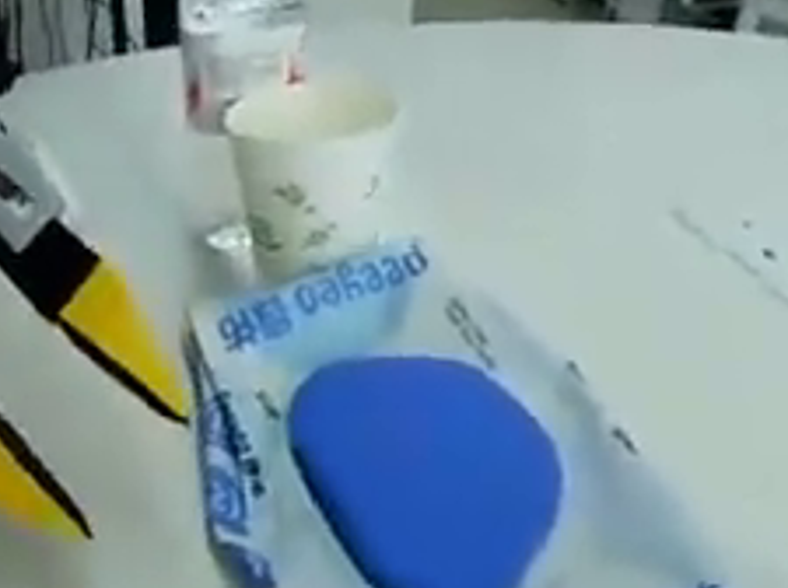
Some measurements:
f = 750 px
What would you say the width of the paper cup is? 0.060 m
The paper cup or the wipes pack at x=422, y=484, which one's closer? the wipes pack
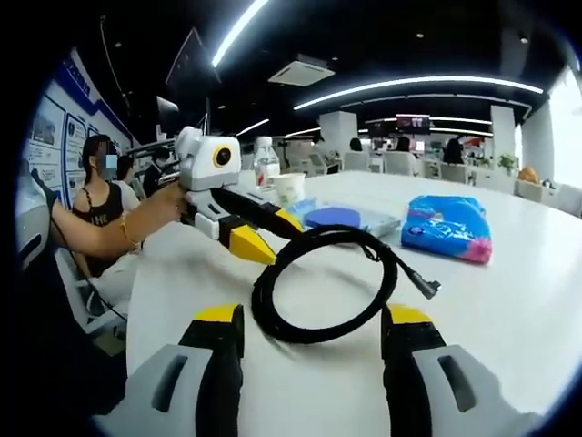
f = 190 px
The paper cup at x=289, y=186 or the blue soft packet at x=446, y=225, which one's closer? the blue soft packet
